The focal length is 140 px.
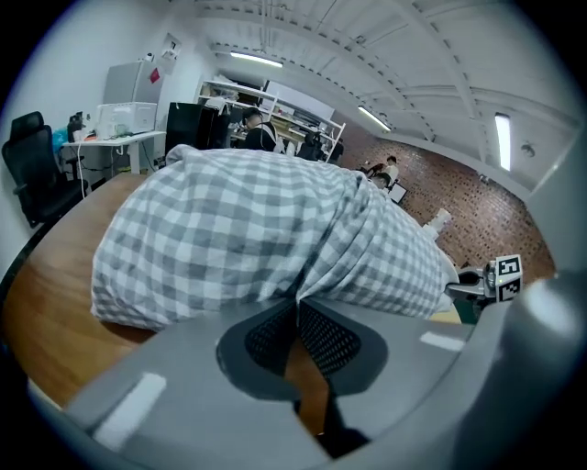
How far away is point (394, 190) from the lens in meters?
2.959

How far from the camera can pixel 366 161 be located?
4.069m

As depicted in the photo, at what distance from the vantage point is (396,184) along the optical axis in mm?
2936

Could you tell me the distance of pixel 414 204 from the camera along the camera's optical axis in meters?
2.666

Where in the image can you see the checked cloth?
(239, 229)

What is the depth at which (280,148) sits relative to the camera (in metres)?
1.167

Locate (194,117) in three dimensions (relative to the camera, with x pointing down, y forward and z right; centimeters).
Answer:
(-97.4, 82.7, -89.0)

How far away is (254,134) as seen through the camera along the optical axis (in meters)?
1.036

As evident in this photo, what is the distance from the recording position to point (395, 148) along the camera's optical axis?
125.18 inches

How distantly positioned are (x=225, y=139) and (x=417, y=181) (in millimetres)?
4028

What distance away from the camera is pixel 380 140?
11.972 feet

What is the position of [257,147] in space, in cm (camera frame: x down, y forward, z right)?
(-72.0, 108.0, -35.7)
